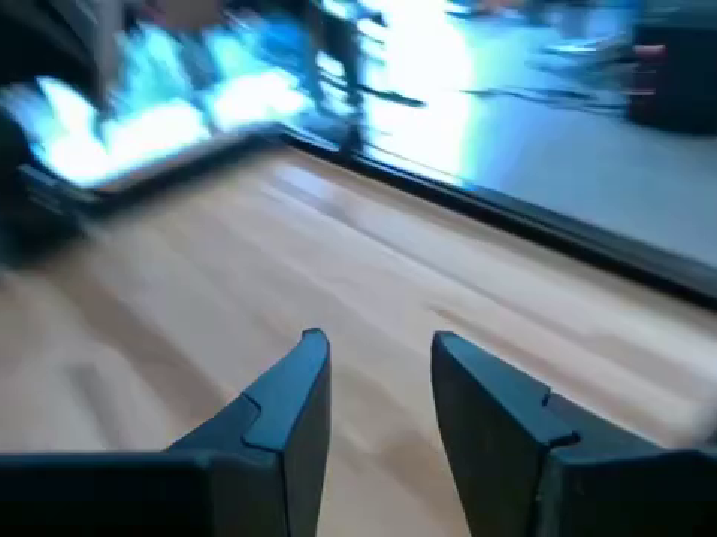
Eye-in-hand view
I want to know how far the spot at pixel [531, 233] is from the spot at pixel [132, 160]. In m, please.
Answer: I get 0.572 m.
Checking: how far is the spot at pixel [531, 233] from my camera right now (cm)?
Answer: Estimated at 49.1 cm.
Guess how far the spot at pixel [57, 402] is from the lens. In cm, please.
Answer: It's roughly 37.8 cm from the lens.
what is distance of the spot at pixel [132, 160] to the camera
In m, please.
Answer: Roughly 0.711 m.
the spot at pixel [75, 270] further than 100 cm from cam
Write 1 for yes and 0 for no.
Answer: 0
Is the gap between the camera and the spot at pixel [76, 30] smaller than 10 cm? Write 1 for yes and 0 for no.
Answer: 0
